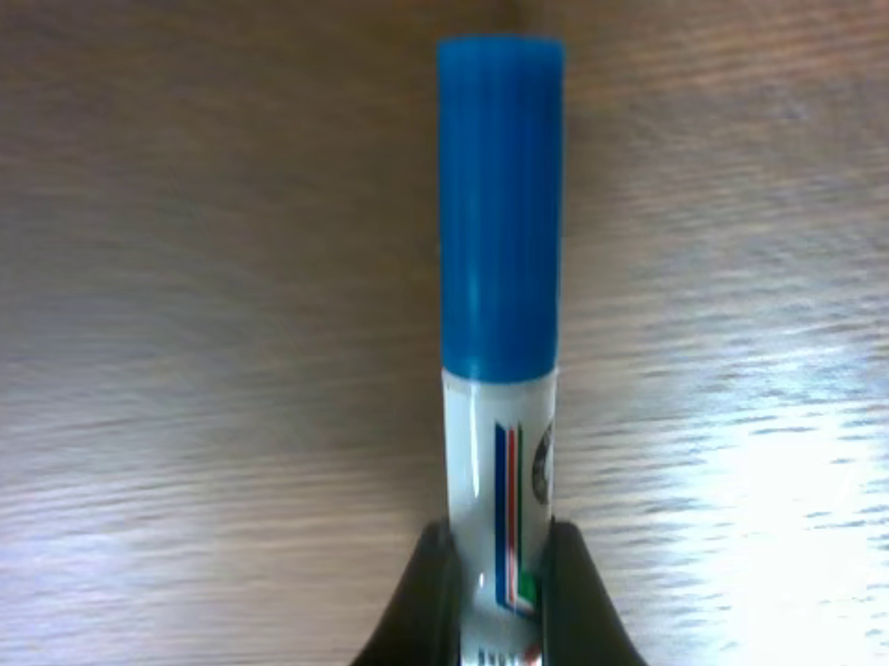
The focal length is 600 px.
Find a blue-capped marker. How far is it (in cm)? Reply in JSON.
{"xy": [500, 73], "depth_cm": 6.8}
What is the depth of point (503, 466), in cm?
7.8
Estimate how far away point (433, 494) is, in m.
0.105
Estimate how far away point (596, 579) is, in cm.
7.3
